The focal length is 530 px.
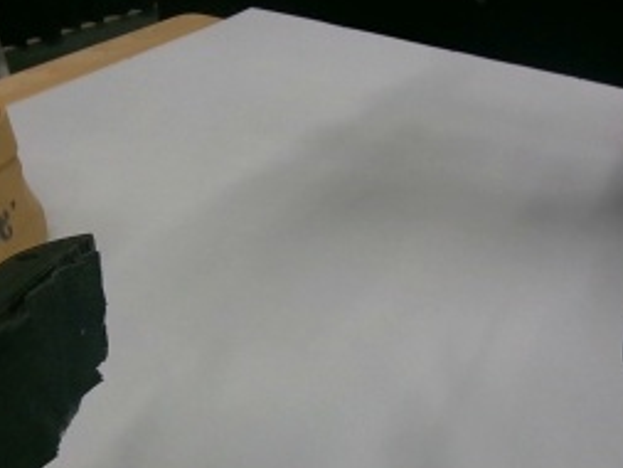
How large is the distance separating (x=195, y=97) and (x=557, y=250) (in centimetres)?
29.9

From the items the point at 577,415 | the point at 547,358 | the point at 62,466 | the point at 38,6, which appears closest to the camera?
the point at 62,466

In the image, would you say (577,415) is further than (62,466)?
Yes

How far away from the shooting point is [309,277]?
27.6 centimetres

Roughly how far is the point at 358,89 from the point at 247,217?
203mm

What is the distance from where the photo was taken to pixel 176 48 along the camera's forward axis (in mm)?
529

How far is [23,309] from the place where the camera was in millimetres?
68

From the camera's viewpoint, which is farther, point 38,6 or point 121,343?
point 38,6

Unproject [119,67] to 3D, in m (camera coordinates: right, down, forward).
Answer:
(-0.174, -0.151, 0.483)

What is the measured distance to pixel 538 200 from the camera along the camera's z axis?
0.338 m

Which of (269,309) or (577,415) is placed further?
(269,309)

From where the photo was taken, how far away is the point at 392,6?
2.795ft

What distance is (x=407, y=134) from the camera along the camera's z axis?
402mm

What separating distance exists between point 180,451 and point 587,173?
317mm

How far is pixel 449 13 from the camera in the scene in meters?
0.776

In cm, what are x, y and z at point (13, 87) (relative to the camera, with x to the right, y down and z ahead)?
(-27.3, -13.4, 48.7)

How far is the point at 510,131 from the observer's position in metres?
0.410

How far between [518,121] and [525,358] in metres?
0.244

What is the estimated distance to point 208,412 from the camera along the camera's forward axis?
211 mm

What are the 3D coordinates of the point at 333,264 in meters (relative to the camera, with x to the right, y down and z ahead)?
(0.012, 0.016, 0.283)

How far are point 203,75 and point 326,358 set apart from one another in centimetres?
32.8

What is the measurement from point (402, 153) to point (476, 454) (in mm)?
226

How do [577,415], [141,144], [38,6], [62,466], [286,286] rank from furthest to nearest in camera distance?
1. [38,6]
2. [141,144]
3. [286,286]
4. [577,415]
5. [62,466]
